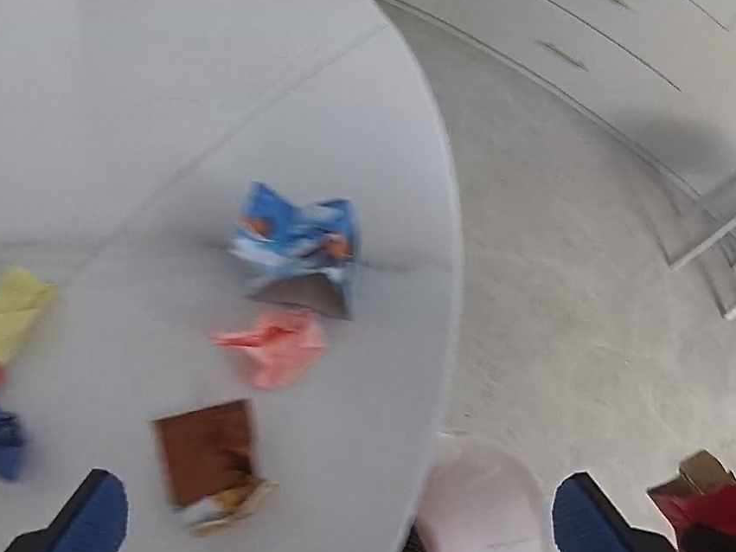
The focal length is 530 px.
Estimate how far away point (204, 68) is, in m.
0.35
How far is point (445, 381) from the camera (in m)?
0.28
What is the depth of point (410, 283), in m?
0.30
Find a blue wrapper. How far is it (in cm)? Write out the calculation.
Location: (303, 252)
Endpoints: (232, 238), (357, 261)
Span in the image = √((357 - 232)² + (261 - 238)²) = 127 px
True span ≈ 6.7 cm
Distance from the camera = focal length × true span / span in the image = 530 × 6.7 / 127 = 28.0 cm
